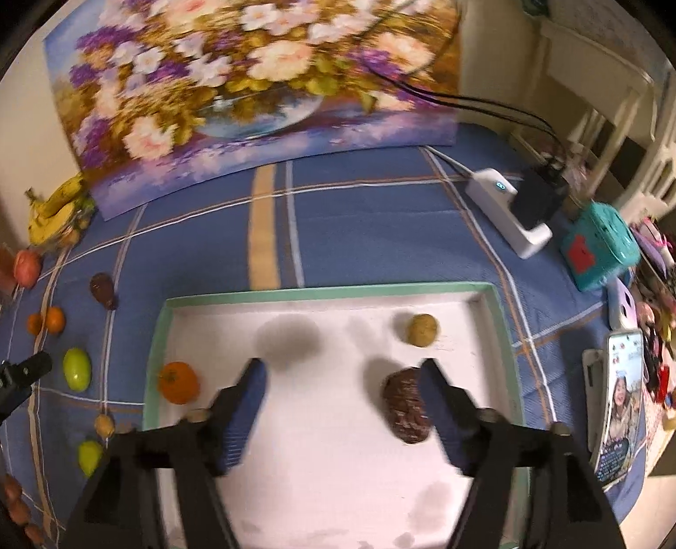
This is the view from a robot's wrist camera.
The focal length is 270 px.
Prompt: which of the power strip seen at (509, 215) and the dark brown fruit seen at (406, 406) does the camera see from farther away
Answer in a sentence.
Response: Looking at the power strip seen at (509, 215) and the dark brown fruit seen at (406, 406), the one further back is the power strip.

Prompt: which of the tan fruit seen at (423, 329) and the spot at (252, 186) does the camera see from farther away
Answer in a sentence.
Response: Looking at the tan fruit seen at (423, 329) and the spot at (252, 186), the one further back is the spot at (252, 186).

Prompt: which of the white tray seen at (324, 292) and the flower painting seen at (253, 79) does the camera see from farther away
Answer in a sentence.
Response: Looking at the white tray seen at (324, 292) and the flower painting seen at (253, 79), the one further back is the flower painting.

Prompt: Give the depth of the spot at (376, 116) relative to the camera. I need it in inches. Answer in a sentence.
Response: Measured from the camera, the spot at (376, 116) is 12.5 inches away.

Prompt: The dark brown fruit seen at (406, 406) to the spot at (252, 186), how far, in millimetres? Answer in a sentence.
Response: In the real scene, the dark brown fruit seen at (406, 406) and the spot at (252, 186) are separated by 298 millimetres, point to point.

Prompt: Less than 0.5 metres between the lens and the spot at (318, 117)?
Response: Yes.

